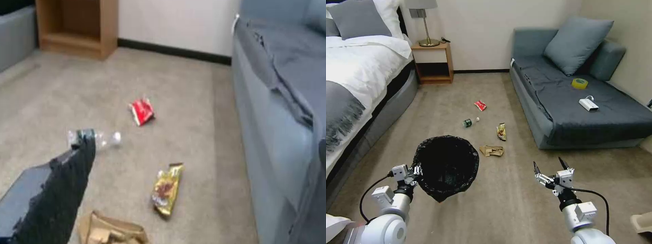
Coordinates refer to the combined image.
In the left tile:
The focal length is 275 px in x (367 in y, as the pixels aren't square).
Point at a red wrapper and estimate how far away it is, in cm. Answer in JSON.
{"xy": [142, 110], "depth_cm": 119.4}
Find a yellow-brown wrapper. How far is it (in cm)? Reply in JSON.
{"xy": [167, 188], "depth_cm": 84.4}
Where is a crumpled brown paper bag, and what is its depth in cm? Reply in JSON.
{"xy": [112, 237], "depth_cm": 64.5}
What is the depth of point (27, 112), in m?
1.104
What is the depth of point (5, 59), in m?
1.387
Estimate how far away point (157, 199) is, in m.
0.794
